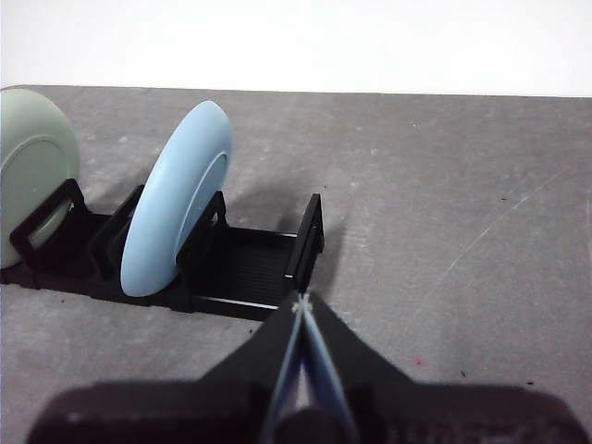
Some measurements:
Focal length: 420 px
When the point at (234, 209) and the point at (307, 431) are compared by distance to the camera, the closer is the point at (307, 431).
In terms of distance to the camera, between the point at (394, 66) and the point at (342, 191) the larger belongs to the point at (394, 66).
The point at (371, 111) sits 71.1 cm from the camera.
